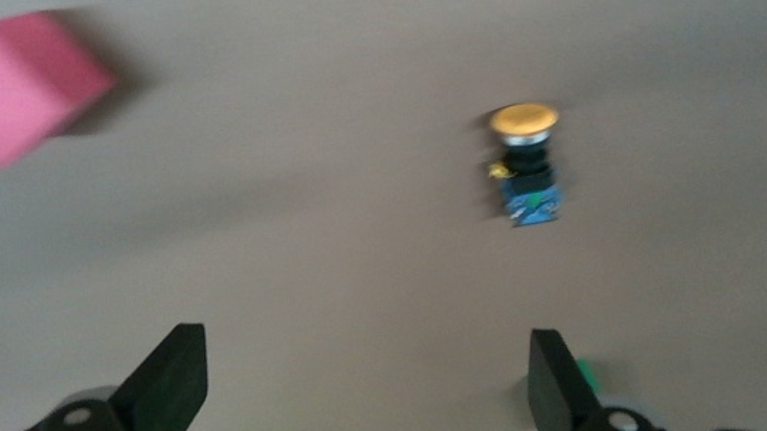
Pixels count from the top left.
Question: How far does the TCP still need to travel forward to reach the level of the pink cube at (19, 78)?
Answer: Around 0.135 m to go.

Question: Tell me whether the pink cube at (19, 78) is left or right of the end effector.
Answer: Left, judging by the image.

